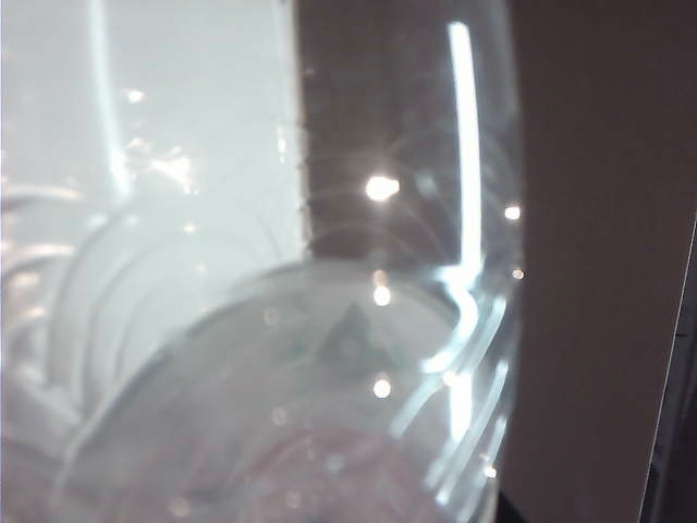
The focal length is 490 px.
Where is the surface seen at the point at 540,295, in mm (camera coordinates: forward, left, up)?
(386, -144, -28)

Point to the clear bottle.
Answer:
(328, 328)

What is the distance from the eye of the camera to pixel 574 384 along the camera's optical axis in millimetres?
388

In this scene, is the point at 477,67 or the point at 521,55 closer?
the point at 521,55

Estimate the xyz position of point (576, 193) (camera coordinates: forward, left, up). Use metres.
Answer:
(0.373, -0.166, 0.050)

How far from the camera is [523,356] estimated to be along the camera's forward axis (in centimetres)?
39.3

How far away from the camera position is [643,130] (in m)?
0.358

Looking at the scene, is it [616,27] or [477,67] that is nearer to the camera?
[616,27]

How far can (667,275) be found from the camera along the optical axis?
14.39 inches

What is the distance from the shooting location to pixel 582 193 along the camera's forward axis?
372 millimetres

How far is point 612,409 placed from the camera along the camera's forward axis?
384 mm

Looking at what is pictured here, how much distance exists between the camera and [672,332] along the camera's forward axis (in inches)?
14.59

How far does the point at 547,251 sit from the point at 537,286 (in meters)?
0.028

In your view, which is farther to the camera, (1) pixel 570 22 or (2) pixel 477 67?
(2) pixel 477 67

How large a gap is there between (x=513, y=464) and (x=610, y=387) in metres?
0.099

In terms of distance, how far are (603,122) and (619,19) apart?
72mm

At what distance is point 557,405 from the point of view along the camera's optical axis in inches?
15.45
